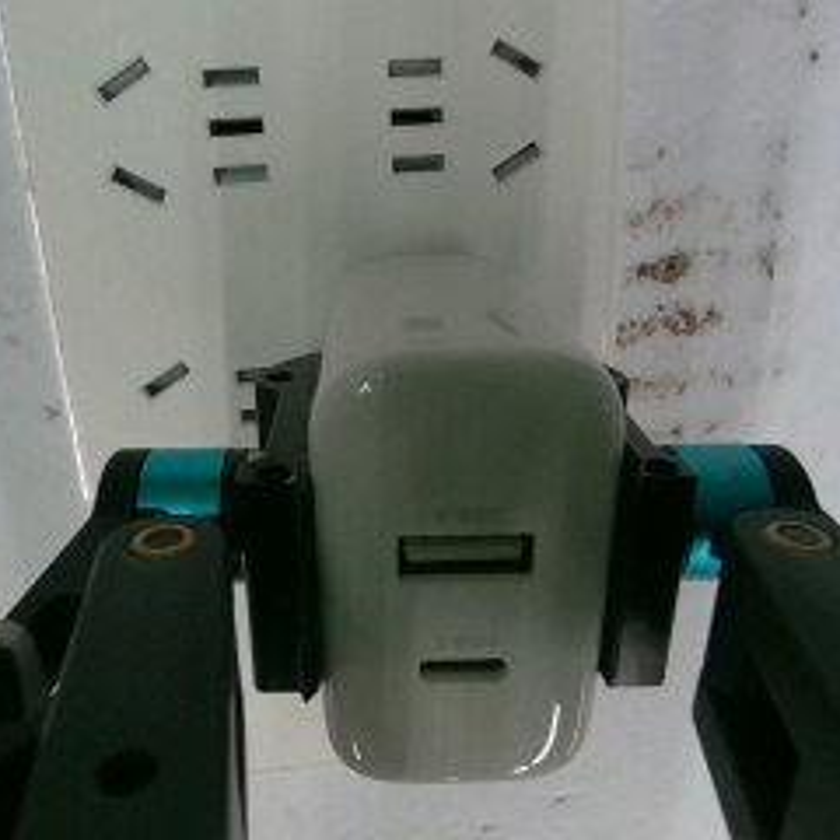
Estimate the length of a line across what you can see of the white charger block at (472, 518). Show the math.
True span ≈ 3.0 cm
Edges: (316, 518), (610, 518)
Span in pixels = 610 − 316 = 294 px
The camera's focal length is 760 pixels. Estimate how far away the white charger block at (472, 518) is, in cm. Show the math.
Distance = focal length × true span / span in pixels = 760 × 3.0 / 294 = 7.8 cm
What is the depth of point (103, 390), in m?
0.116
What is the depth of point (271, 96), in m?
0.104
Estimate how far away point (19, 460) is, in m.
0.147
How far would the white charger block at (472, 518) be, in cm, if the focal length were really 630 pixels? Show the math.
Distance = focal length × true span / span in pixels = 630 × 3.0 / 294 = 6.4 cm
